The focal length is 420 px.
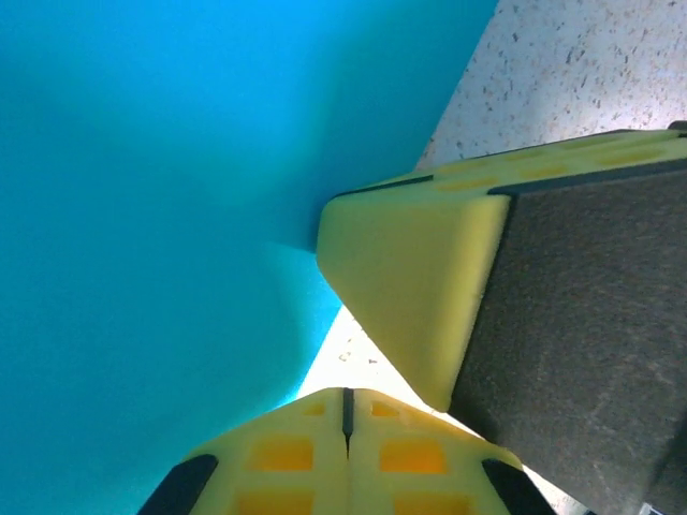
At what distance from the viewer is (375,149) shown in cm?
10.2

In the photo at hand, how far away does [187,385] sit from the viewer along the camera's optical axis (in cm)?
8.9

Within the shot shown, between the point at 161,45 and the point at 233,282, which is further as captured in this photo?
the point at 233,282

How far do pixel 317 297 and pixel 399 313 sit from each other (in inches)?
1.57

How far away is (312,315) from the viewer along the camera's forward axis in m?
0.10

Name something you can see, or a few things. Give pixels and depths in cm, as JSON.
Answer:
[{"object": "table", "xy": [580, 64], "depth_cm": 15.1}]

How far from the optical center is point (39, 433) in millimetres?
73

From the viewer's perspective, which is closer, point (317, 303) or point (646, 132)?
point (646, 132)

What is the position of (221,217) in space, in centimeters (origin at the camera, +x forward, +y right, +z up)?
(8.3, -2.4, 0.8)

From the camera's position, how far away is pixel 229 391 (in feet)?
0.32

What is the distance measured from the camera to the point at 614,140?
8.0cm

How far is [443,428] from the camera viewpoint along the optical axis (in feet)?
0.23

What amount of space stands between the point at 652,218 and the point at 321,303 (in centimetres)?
7.3

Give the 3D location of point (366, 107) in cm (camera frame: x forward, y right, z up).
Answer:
(9.7, 0.5, 3.5)

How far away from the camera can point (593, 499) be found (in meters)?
0.06

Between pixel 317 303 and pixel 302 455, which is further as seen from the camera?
pixel 317 303

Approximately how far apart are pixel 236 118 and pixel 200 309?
0.127 feet
